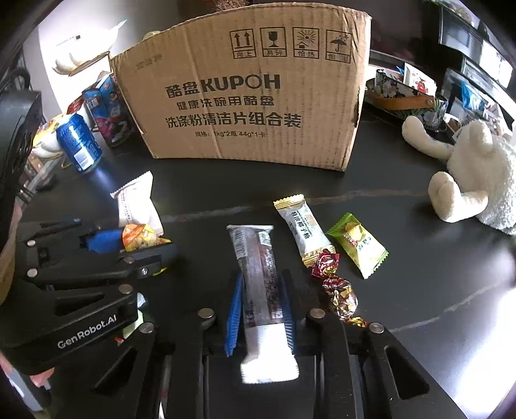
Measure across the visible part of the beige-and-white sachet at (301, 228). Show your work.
Actual size ≈ 2.1 cm
Opposite edges: (292, 234), (317, 221)
Size in the image = √((317 − 292)² + (234 − 221)²) = 28 px
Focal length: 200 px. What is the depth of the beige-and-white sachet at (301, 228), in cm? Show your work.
Depth = focal length × actual size ÷ size in the image = 200 × 2.1 ÷ 28 = 15.0 cm
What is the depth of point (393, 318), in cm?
10.4
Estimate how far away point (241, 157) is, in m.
0.199
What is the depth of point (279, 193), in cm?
17.5
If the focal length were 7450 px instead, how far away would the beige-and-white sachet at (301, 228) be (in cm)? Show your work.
Depth = focal length × actual size ÷ size in the image = 7450 × 2.1 ÷ 28 = 558.8 cm
